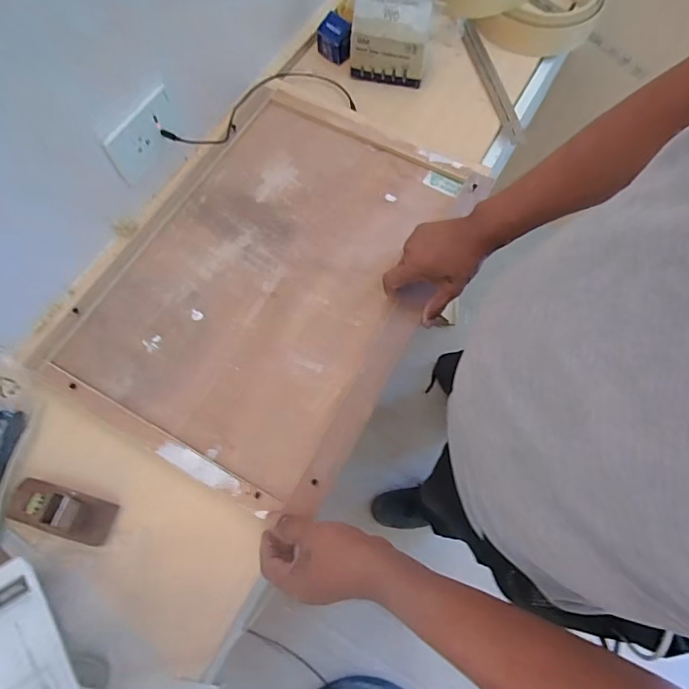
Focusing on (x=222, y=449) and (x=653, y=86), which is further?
(x=222, y=449)

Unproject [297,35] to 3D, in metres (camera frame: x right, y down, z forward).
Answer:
(-0.095, -0.620, 0.906)

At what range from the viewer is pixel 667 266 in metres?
0.20

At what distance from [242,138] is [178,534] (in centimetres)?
55.2

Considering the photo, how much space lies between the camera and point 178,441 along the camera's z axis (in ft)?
1.71

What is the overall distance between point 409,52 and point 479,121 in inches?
6.19

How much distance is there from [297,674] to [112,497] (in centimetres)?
93.0

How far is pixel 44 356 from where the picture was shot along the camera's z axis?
0.55 metres

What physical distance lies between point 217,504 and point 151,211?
0.42 meters

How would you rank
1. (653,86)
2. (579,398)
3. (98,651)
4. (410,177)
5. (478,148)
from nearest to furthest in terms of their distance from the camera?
1. (579,398)
2. (653,86)
3. (98,651)
4. (410,177)
5. (478,148)

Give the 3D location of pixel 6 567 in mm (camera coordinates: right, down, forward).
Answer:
(-330, 218, 441)

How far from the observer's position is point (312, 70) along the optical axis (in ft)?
2.57

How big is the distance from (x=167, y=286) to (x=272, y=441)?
25.1cm

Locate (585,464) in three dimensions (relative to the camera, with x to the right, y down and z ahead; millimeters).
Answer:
(124, 62, 232)

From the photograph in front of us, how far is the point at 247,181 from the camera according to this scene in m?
0.66

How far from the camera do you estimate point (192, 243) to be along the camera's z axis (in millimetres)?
621

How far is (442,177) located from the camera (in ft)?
2.19

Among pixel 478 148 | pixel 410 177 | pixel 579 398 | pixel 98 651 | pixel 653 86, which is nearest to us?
pixel 579 398

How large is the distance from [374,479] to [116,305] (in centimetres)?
96.3

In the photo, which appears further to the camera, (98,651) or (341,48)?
(341,48)

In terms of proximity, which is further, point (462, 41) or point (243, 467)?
point (462, 41)

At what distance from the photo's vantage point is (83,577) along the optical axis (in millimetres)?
478

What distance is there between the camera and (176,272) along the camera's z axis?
0.60 m
